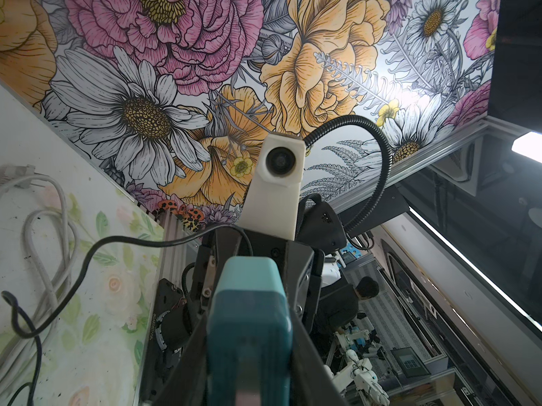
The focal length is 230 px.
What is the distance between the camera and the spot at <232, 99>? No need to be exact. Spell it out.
Fifty-one centimetres.
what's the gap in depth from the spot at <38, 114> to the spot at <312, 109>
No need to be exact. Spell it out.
Twenty-one centimetres.
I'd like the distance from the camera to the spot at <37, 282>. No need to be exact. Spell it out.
Twenty-seven centimetres.
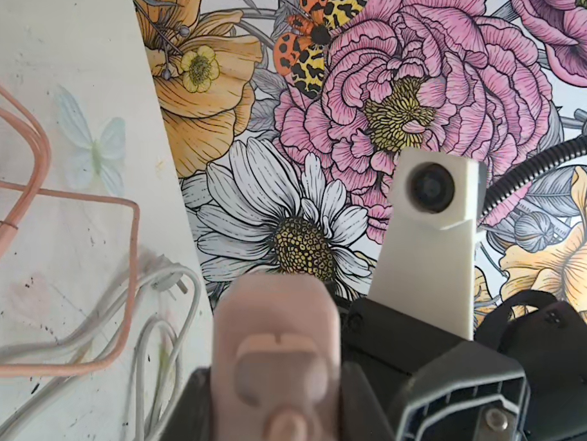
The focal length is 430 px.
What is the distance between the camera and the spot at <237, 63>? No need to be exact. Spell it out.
Fifty-nine centimetres.
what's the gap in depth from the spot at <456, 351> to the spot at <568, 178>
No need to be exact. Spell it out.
Forty-two centimetres.
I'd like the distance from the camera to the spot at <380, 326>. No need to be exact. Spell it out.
Twenty centimetres.
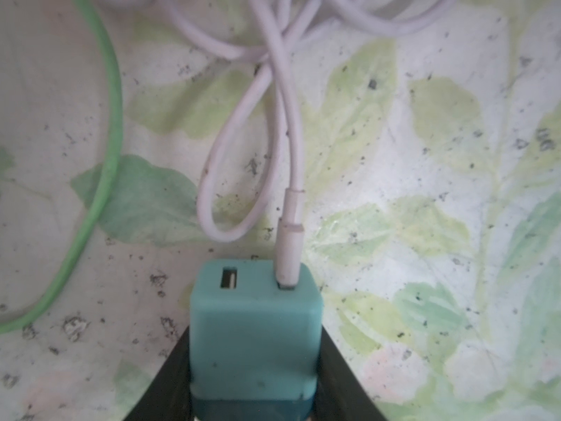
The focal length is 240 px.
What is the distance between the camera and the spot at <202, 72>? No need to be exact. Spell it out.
Eight centimetres.
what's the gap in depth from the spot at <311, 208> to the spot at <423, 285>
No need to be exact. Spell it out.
Two centimetres.
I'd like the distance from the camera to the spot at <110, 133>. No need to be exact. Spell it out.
Seven centimetres.
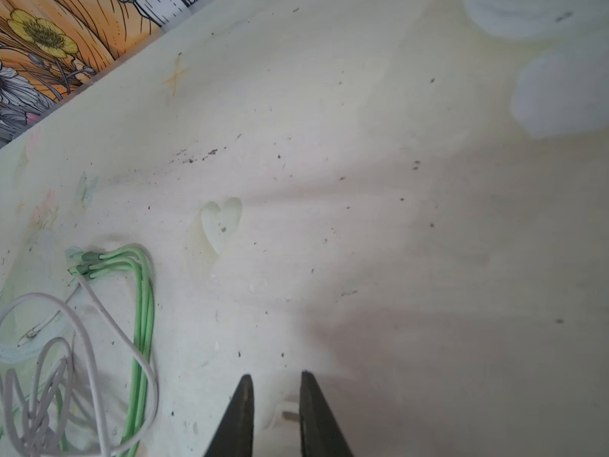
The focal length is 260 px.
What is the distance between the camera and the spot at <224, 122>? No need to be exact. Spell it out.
Seventeen centimetres.
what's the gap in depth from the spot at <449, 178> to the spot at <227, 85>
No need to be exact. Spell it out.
Seven centimetres.
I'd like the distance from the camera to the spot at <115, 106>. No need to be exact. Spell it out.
Twenty-five centimetres.
